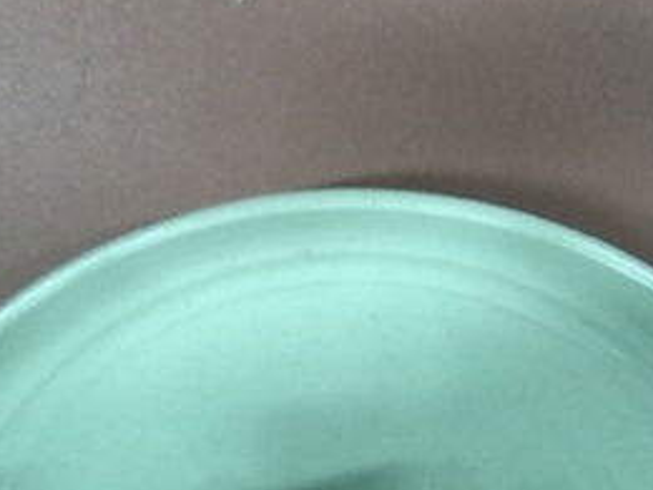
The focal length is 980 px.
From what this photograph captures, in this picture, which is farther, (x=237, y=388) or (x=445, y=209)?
(x=237, y=388)

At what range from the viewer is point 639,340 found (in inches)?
6.83

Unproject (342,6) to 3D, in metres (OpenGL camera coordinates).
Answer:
(0.003, 0.045, -0.183)

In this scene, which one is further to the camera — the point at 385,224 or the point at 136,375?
the point at 136,375

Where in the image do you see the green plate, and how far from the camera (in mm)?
(365, 312), 185 mm

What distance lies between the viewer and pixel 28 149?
0.628 ft

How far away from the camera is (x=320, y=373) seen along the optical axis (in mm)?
189

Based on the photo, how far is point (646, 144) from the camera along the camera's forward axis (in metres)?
0.184

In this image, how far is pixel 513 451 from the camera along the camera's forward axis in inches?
7.45

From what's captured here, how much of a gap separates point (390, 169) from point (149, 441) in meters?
0.071

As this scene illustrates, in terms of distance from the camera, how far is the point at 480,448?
19.0 centimetres

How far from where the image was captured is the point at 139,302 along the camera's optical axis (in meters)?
0.183

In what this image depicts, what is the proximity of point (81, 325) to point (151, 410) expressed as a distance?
0.023 m

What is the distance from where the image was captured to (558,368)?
18.3cm

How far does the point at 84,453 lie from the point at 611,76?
12.6cm

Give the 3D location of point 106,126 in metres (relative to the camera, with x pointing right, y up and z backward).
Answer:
(-0.042, 0.023, -0.190)

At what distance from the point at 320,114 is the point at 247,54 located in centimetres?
1.8
